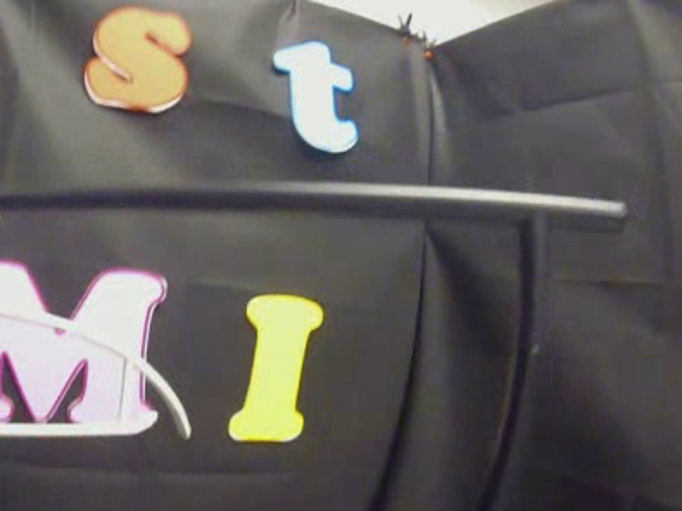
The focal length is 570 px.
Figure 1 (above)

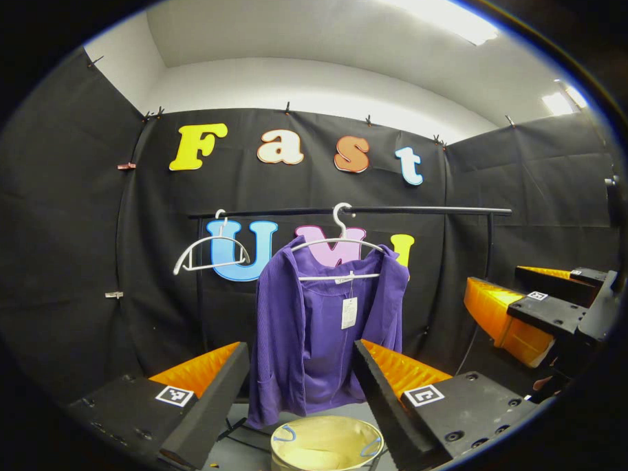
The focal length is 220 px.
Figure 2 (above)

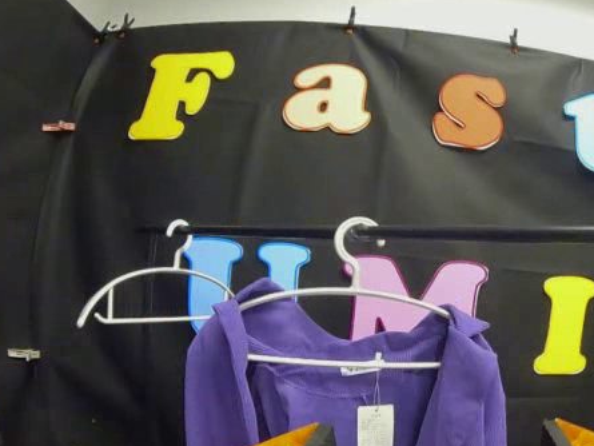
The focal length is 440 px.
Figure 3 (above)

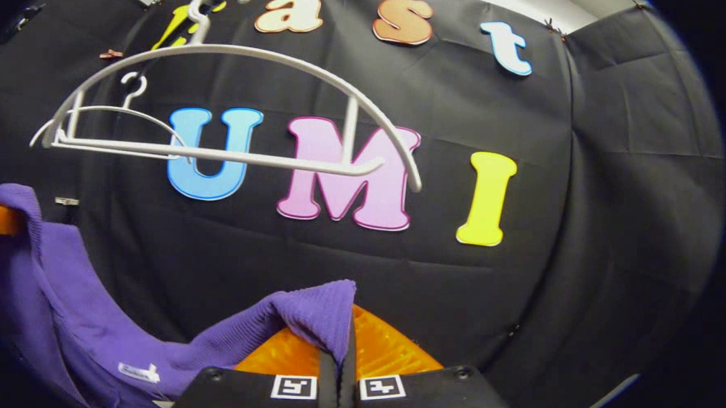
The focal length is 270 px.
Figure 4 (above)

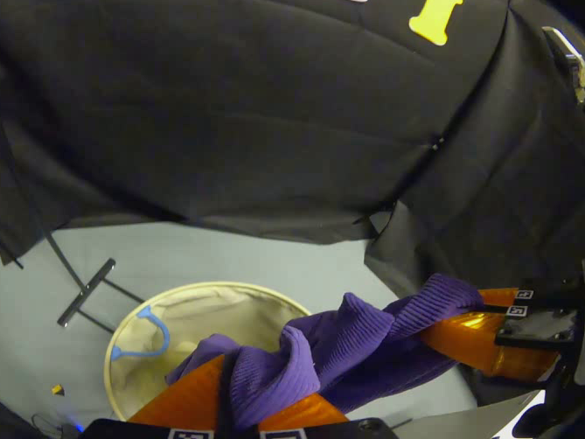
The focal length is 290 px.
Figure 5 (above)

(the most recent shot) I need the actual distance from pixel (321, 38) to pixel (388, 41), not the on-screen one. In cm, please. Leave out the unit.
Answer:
17
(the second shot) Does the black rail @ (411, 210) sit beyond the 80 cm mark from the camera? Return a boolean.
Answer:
False
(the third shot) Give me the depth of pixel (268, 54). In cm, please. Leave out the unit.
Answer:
112
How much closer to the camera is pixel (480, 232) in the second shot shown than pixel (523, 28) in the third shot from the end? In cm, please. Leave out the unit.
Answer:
16
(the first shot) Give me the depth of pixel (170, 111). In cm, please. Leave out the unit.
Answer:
93
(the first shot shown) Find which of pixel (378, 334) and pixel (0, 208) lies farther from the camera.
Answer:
pixel (378, 334)
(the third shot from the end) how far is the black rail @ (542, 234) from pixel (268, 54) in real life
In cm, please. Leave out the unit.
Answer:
100
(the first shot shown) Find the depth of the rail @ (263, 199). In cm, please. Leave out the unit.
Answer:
29
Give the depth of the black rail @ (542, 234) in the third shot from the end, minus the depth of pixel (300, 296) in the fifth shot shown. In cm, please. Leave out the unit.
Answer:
-60
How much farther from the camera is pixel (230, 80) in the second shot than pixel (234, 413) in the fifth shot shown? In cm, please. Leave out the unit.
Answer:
96
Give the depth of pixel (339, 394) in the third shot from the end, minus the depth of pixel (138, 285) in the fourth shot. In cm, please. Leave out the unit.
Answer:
-17
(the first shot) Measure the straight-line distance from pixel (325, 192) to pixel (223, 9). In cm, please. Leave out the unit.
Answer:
94
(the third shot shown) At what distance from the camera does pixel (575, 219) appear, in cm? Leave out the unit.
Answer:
93
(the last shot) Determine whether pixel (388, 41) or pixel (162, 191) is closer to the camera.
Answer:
pixel (388, 41)
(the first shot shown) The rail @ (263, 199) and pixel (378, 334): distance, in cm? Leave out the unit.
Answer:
88
